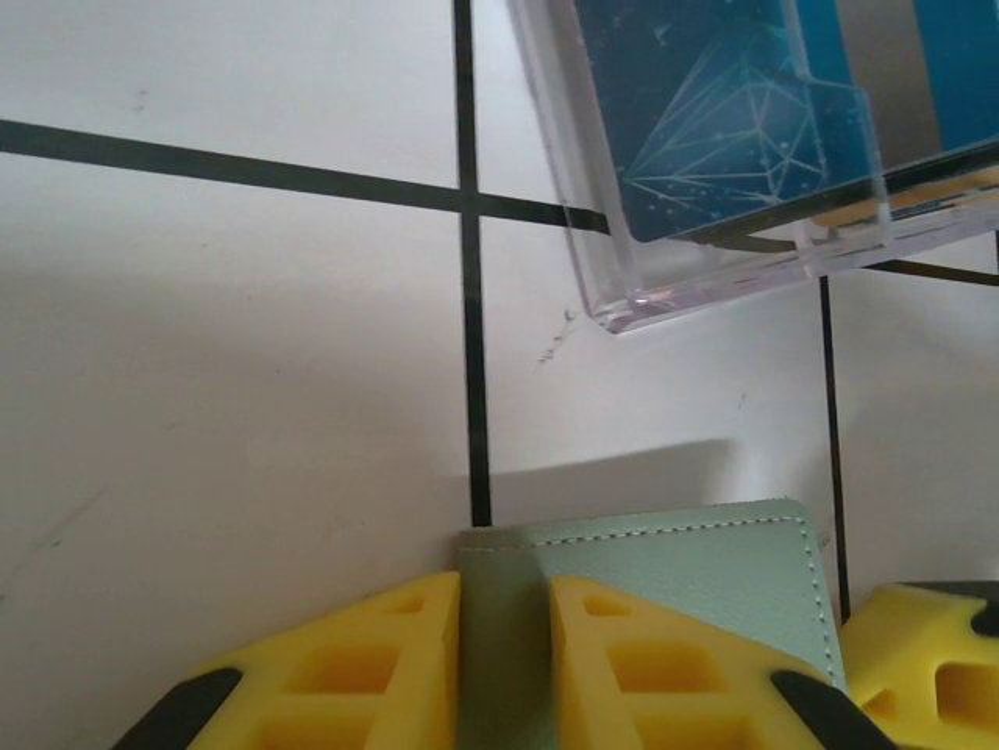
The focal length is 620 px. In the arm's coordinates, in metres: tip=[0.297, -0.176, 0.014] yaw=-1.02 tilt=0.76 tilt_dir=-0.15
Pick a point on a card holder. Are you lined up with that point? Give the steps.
Card holder: at (670, 571)
Going straight down, the gripper lands at: (505, 603)
Gap right in the picture ~ 0.026 m
Gap up in the picture ~ 0.003 m
Picture right, in the arm's axes = (cos(yaw), sin(yaw)) = (cos(-1.02), sin(-1.02)) = (0.523, -0.852)
Picture up, in the arm's axes = (-sin(yaw), cos(yaw)) = (0.852, 0.523)
Move = gap right * picture right + gap up * picture up = 0.026 * (0.523, -0.852) + 0.003 * (0.852, 0.523) = (0.016, -0.021) m
New position = tip + move = (0.297, -0.176) + (0.016, -0.021) = (0.313, -0.197) m
Length of the move = sqrt(0.016**2 + (-0.021)**2) = 0.026 m
Lined up (within 0.02 m)? 0.026 >= 0.02, so no
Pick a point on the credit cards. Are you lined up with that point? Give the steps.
Credit cards: at (703, 125)
Going straight down, the gripper lands at: (505, 603)
Gap right in the picture ~ 0.026 m
Gap up in the picture ~ 0.075 m
Picture right, in the arm's axes = (cos(yaw), sin(yaw)) = (cos(-1.02), sin(-1.02)) = (0.523, -0.852)
Picture up, in the arm's axes = (-sin(yaw), cos(yaw)) = (0.852, 0.523)
Move = gap right * picture right + gap up * picture up = 0.026 * (0.523, -0.852) + 0.075 * (0.852, 0.523) = (0.077, 0.017) m
New position = tip + move = (0.297, -0.176) + (0.077, 0.017) = (0.374, -0.159) m
Length of the move = sqrt(0.077**2 + 0.017**2) = 0.079 m
Lined up (within 0.02 m)? 0.079 >= 0.02, so no
